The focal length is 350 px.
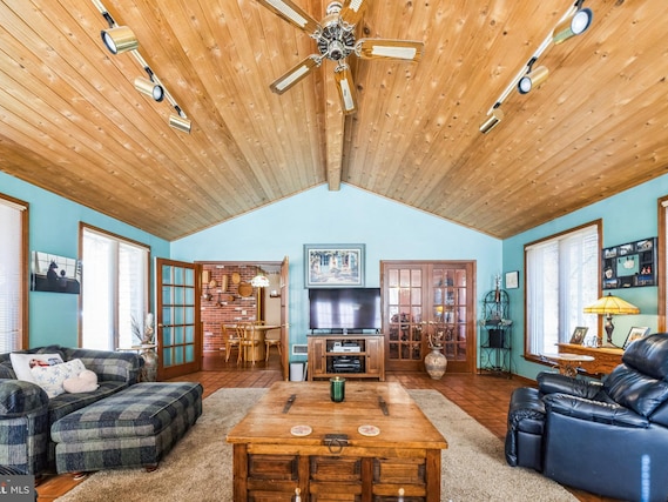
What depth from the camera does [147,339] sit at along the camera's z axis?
481cm

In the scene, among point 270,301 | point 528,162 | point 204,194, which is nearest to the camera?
point 528,162

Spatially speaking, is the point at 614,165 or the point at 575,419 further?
the point at 614,165

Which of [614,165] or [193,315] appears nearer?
[614,165]

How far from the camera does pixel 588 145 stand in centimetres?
299

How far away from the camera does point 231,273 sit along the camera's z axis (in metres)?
8.62

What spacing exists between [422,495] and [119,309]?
4.51 meters

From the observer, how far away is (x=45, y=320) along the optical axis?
11.2 feet

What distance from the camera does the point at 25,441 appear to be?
7.29 ft

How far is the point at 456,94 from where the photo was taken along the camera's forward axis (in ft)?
9.53

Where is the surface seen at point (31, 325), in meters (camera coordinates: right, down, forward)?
(-2.82, 0.69, 3.25)

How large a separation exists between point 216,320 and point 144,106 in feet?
21.4

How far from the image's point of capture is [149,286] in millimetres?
5478

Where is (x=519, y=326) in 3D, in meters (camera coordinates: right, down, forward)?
(2.85, 1.16, 5.51)

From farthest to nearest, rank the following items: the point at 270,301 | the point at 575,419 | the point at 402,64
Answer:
the point at 270,301 > the point at 402,64 > the point at 575,419

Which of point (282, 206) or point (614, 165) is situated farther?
point (282, 206)

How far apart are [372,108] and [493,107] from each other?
1215 mm

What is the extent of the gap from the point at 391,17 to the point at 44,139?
2784 millimetres

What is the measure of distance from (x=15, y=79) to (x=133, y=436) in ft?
8.03

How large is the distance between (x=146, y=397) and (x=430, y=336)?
14.5 feet

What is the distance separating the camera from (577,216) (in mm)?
4297

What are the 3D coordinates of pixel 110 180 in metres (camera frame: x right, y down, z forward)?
(-2.35, -0.74, 3.69)

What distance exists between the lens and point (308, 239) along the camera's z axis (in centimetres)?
615
